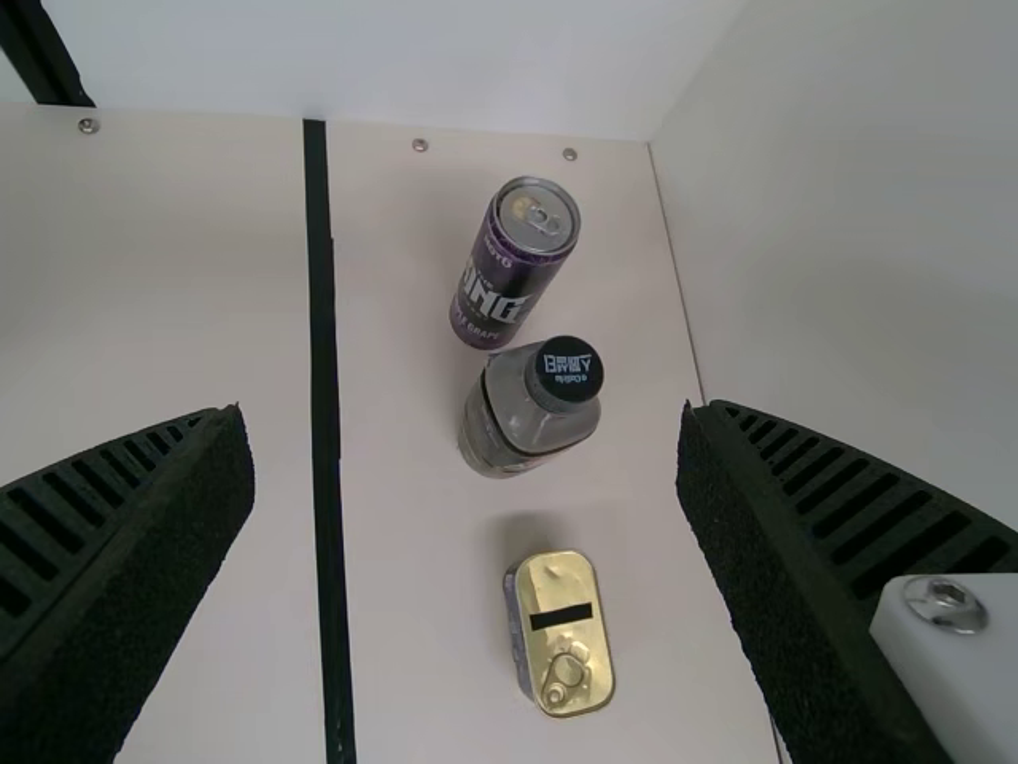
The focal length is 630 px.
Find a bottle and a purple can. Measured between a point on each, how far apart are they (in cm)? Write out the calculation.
Bottle: pixel (532, 406), depth ≈ 34.3 cm
Purple can: pixel (528, 234), depth ≈ 36.8 cm
Gap across the image ≈ 10.0 cm
Depth gap = 36.8 - 34.3 = 2.5 cm
Total distance = √(gap across the image² + depth gap²) = √(10.0² + 2.5²) = 10.3 cm
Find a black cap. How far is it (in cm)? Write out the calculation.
Location: (567, 373)
Opposite edges: (532, 372), (603, 372)
Size in pixels = 603 - 532 = 71 px
Actual size ≈ 3.9 cm
Depth = focal length · actual size / size in pixels = 630 · 3.9 / 71 = 34.6 cm
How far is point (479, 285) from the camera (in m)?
0.416
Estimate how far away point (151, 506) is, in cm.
8.1
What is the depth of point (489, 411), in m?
0.369
